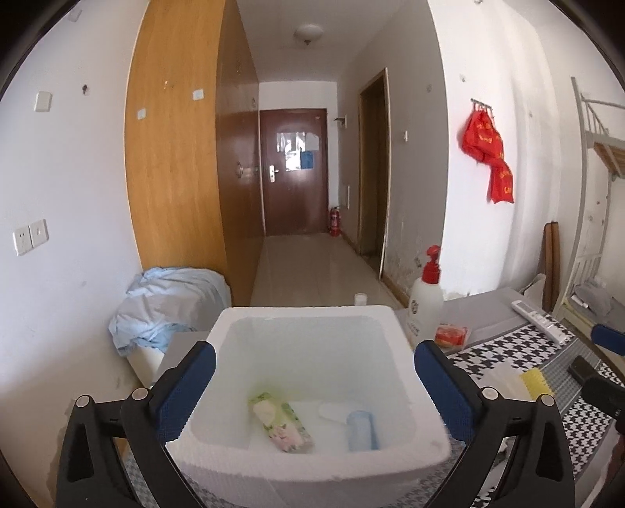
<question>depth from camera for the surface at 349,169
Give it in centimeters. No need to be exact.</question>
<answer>About 295 cm from the camera.</answer>
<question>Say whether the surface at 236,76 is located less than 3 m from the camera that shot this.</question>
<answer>yep</answer>
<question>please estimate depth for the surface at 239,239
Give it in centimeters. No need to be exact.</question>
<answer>It's about 167 cm away.</answer>
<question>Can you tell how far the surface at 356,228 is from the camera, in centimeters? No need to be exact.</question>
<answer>Somewhere near 294 cm.</answer>
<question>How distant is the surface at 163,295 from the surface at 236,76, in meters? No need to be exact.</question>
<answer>Somewhere around 1.63 m.</answer>
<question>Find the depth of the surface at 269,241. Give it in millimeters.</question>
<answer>I'd say 3561 mm.</answer>
